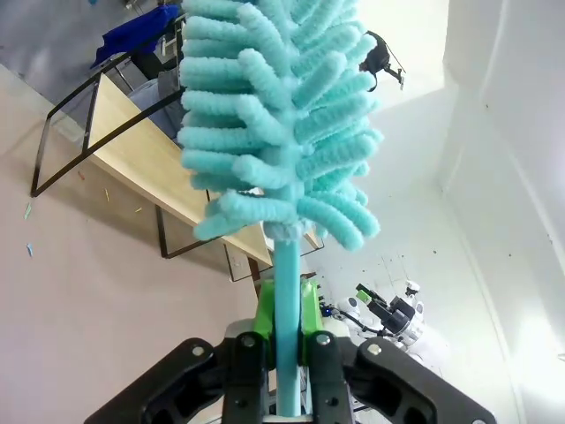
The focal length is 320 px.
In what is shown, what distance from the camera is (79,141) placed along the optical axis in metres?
0.59

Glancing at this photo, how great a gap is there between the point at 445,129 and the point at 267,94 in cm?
289.3

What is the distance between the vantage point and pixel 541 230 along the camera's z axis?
165.7 centimetres

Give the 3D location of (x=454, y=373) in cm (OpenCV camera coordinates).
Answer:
(180.9, 165.0, 275.7)

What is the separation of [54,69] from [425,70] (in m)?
2.73

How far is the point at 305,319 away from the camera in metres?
0.12

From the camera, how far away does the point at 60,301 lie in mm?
421

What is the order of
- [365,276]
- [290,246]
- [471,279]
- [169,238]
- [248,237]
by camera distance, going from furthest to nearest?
[365,276], [471,279], [248,237], [169,238], [290,246]

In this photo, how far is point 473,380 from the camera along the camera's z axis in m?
2.64

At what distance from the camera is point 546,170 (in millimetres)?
1439

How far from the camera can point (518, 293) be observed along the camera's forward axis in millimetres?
2152

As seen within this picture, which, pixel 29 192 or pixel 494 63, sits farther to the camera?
pixel 494 63

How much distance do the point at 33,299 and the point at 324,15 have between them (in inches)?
20.41

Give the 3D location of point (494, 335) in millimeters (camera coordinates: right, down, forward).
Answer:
(2216, 1238, 2668)

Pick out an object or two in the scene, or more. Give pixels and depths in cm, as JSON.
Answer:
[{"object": "shelves", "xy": [133, 142], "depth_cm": 53.9}]

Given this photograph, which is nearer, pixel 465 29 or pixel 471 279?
pixel 465 29

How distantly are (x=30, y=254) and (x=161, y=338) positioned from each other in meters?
0.35

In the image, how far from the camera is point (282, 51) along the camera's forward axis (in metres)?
0.09
